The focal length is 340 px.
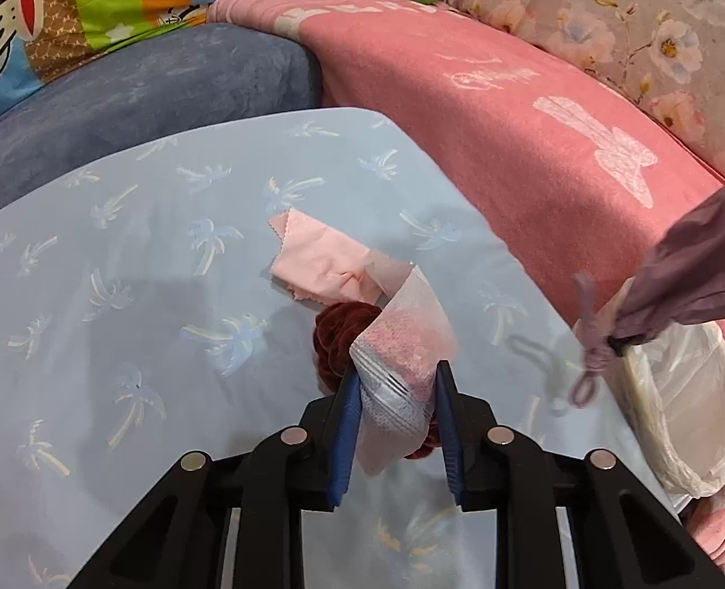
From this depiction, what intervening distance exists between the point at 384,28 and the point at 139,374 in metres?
0.61

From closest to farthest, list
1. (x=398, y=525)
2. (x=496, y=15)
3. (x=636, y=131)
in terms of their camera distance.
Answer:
(x=398, y=525) → (x=636, y=131) → (x=496, y=15)

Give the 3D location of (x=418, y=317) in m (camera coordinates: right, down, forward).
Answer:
(0.023, 0.009, 0.140)

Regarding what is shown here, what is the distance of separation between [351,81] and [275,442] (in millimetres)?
550

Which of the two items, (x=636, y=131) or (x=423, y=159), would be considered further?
(x=636, y=131)

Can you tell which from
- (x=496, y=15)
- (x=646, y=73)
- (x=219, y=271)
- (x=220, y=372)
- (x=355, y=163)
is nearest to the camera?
(x=220, y=372)

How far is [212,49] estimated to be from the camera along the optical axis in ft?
1.53

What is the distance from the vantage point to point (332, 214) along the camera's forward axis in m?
0.26

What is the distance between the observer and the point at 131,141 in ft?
1.19

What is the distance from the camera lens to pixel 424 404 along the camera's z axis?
0.12m

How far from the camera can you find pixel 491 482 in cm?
6.4

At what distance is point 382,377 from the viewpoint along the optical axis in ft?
0.39

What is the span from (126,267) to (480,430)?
0.796 ft

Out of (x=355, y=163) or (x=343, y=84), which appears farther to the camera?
(x=343, y=84)

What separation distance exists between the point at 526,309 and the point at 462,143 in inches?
10.44

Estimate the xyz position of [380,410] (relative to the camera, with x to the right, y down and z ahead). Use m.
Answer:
(0.006, 0.043, 0.120)

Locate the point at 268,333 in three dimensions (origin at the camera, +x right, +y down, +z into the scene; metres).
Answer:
(-0.056, 0.023, 0.198)

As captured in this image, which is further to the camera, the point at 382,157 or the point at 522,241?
the point at 522,241

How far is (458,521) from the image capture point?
0.15m

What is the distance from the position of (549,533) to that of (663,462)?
0.784 ft

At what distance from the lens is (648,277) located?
0.12 metres

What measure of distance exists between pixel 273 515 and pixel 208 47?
71.9cm

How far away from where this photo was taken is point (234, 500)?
6.8 centimetres
